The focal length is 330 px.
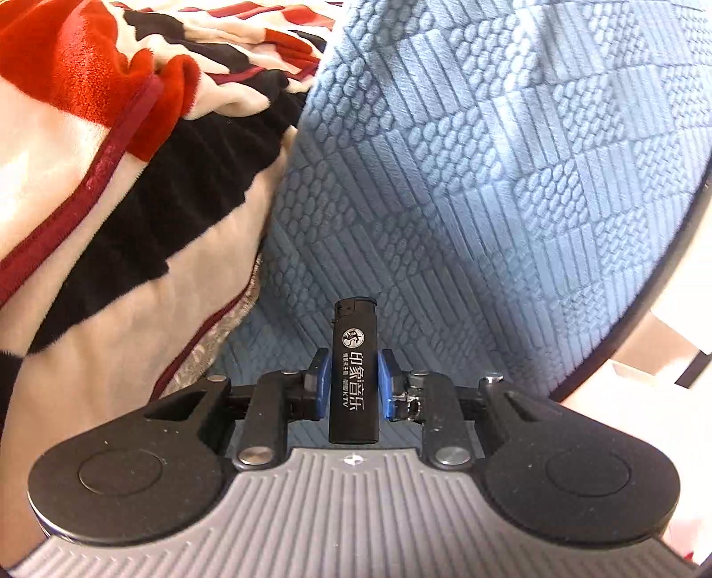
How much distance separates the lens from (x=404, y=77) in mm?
190

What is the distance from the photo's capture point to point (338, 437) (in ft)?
0.409

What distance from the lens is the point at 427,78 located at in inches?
7.46

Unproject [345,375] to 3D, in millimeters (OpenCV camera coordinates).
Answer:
(-5, 39, 138)

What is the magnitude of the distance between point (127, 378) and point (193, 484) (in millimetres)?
137

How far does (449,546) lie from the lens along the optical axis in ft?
0.127

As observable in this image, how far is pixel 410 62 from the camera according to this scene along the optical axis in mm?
186

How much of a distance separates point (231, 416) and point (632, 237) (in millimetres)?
309

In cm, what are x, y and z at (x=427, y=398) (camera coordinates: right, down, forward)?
(2.0, 3.3, 8.9)

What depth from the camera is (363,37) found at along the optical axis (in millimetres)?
179

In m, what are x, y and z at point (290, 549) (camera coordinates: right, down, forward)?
(-0.010, 0.041, 0.039)

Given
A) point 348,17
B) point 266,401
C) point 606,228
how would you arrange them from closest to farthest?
point 266,401, point 348,17, point 606,228

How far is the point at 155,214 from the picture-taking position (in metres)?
0.162

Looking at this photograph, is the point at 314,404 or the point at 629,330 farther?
the point at 629,330

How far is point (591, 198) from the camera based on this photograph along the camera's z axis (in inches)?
8.18

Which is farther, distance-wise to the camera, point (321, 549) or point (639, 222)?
point (639, 222)

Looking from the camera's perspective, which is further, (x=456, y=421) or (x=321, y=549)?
(x=456, y=421)

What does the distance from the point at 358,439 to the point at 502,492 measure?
8.6cm

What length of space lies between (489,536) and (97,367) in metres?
0.166

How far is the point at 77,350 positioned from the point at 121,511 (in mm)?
108

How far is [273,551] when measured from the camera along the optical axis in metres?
0.038

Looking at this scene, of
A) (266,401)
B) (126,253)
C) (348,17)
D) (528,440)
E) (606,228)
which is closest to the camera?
(528,440)

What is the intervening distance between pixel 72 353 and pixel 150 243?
2.97 inches
